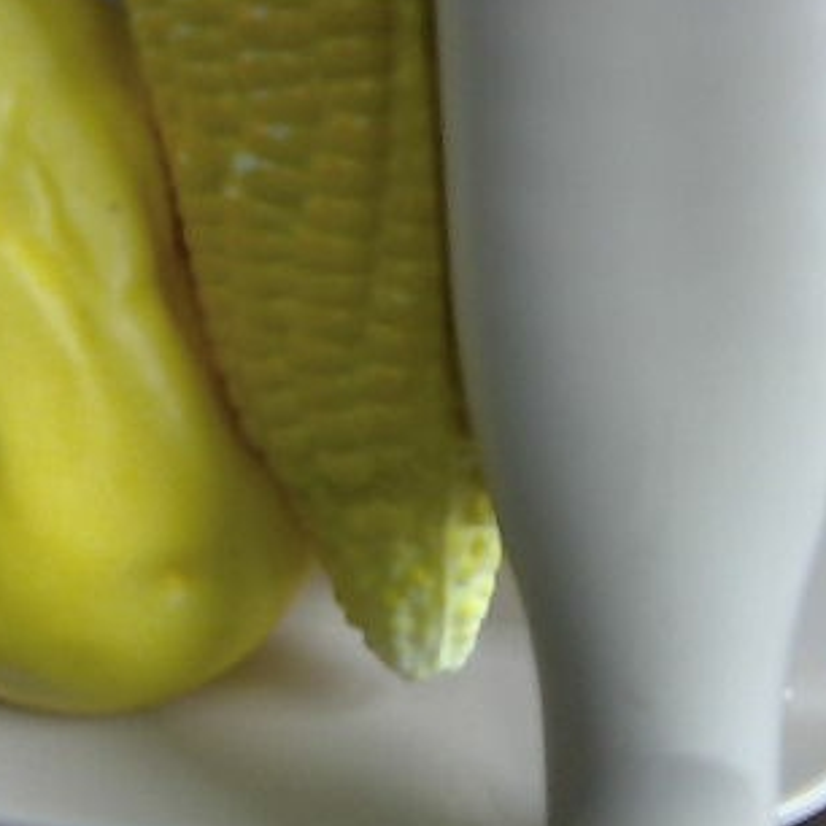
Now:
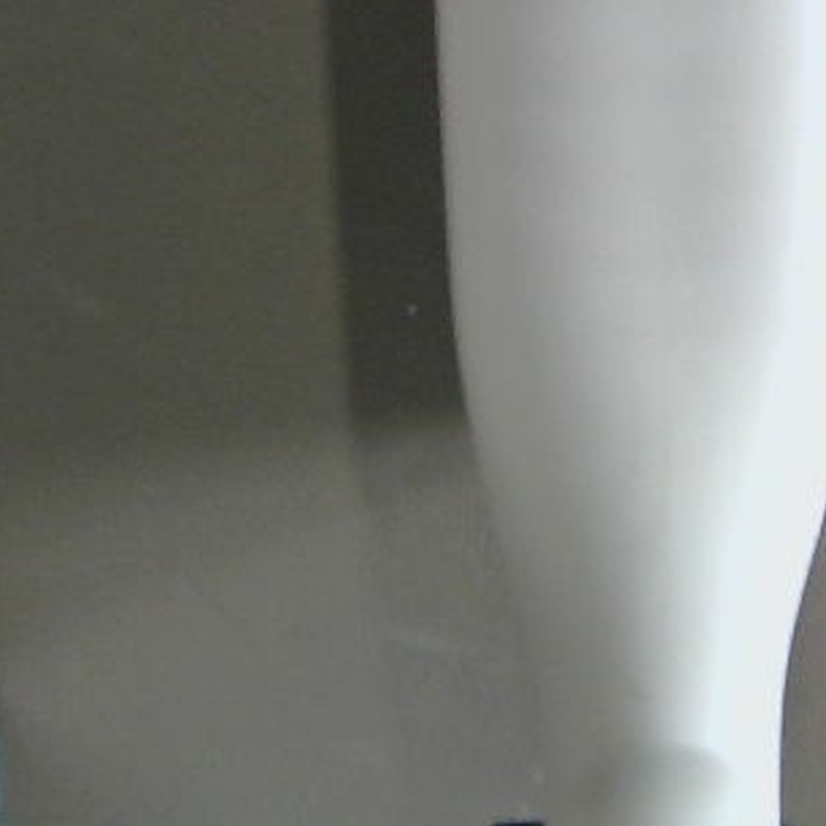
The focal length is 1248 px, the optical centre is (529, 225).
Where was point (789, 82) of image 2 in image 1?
moved
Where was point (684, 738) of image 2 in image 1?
moved
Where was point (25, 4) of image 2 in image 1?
out of view
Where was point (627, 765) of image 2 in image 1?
moved
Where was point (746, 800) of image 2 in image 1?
moved
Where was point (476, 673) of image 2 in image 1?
out of view
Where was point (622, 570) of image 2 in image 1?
moved
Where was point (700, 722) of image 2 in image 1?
moved
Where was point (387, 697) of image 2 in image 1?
out of view
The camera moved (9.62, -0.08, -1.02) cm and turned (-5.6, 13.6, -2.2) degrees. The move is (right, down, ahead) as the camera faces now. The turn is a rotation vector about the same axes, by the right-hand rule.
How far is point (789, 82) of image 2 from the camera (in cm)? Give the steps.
Match in image 1: it moved, so can't triangulate
Depth ≈ 13.3 cm
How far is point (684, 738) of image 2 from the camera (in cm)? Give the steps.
Match in image 1: it moved, so can't triangulate
Depth ≈ 11.4 cm
